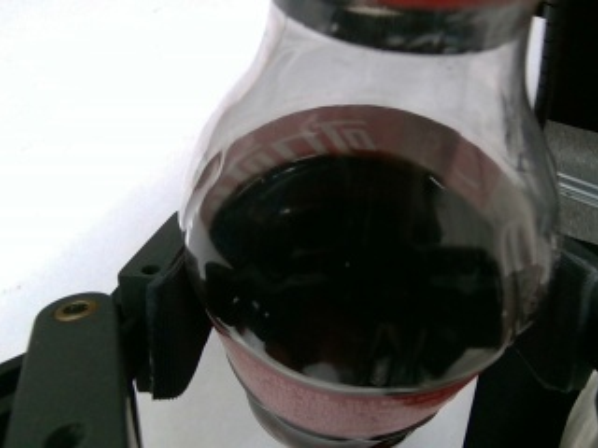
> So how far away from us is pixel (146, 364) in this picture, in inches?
Roughly 3.2 in.
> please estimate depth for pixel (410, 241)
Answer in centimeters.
It's about 6.3 cm away.
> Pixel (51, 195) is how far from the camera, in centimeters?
The camera is 24.4 cm from pixel (51, 195).
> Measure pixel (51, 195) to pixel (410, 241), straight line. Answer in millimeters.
roughly 244 mm
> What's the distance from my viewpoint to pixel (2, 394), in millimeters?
That's 68 mm.
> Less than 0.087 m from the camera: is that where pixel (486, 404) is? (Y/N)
N.
